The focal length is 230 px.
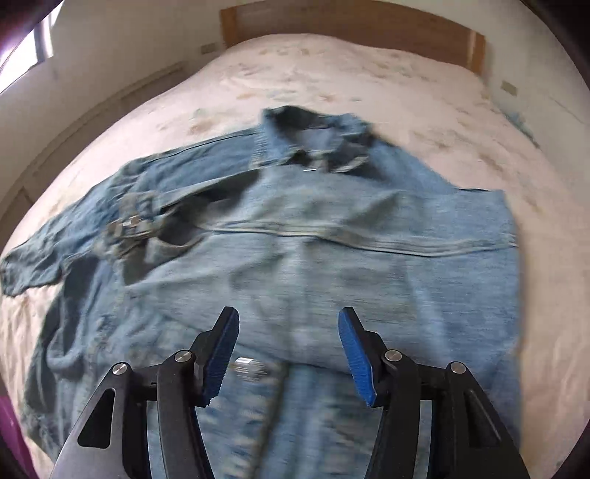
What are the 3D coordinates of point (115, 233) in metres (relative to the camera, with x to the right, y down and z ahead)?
(-0.171, -0.018, 0.175)

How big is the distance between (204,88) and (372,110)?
2.001 feet

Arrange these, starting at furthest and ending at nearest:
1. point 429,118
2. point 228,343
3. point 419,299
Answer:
point 429,118, point 419,299, point 228,343

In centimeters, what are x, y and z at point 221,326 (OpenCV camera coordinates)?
(-3.2, 3.4, 9.6)

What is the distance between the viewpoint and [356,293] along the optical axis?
156mm

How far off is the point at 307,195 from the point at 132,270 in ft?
0.568

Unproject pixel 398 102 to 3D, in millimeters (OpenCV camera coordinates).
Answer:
(261, -363, 423)

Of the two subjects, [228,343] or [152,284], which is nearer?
[228,343]

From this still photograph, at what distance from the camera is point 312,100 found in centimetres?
42.2

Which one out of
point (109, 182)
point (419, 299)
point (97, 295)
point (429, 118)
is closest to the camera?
point (419, 299)

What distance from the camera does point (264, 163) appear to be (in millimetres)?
253

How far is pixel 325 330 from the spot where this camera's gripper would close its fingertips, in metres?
0.032

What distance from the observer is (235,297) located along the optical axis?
163 mm

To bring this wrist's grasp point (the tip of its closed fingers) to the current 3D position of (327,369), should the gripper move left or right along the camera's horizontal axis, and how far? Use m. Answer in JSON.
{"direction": "right", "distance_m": 0.022}

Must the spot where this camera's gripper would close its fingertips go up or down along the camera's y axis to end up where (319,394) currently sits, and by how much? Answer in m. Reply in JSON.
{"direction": "down", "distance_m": 0.054}

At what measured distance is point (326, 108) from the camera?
1.265ft

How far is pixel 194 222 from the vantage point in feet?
0.662

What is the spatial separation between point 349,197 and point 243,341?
0.504ft

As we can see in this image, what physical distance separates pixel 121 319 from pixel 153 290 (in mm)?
50

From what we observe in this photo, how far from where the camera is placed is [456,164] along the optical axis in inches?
10.38

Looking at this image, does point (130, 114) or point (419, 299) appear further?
point (130, 114)

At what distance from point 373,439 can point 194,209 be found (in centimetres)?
24.3

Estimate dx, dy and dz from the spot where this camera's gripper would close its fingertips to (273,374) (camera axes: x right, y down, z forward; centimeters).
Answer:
(-1.2, 4.2, 0.0)

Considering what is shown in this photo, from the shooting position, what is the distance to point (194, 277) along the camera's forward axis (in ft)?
0.554

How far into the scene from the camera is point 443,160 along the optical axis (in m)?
0.269

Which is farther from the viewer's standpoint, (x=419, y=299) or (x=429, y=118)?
(x=429, y=118)

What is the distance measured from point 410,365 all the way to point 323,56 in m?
1.105
